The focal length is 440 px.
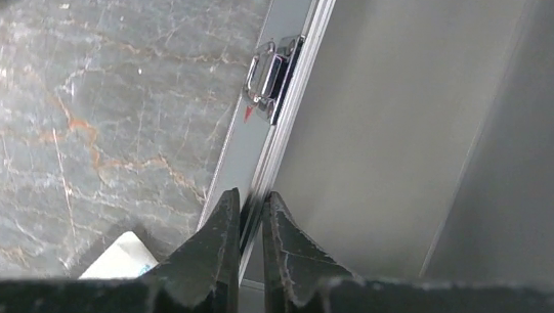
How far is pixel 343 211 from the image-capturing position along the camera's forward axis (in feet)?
0.88

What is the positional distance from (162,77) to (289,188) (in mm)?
96

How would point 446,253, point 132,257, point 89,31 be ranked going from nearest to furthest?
point 89,31
point 132,257
point 446,253

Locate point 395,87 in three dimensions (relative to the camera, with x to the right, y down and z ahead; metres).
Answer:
(0.069, -0.040, 0.261)

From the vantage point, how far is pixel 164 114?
0.811ft

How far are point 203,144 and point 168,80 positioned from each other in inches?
1.63

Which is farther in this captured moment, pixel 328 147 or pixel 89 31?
pixel 328 147

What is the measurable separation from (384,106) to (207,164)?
0.358 feet

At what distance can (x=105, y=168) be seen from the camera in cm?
24.7

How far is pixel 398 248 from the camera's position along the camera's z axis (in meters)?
0.28

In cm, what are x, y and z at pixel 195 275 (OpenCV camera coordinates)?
(-1.5, 2.1, 7.8)

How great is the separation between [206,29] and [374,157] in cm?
12.2

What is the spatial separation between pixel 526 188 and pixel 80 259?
9.76 inches

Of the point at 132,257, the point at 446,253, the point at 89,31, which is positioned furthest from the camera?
the point at 446,253

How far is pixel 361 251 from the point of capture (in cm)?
27.6

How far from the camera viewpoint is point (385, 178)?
0.887 feet

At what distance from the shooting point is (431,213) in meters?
0.28

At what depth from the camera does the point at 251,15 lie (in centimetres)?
24.6

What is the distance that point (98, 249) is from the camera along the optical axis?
255 millimetres

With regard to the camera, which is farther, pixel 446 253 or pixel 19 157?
pixel 446 253

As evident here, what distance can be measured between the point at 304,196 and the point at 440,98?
0.328 ft

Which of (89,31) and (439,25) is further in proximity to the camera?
(439,25)

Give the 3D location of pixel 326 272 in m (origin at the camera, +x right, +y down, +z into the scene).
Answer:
(0.009, 0.021, 0.082)
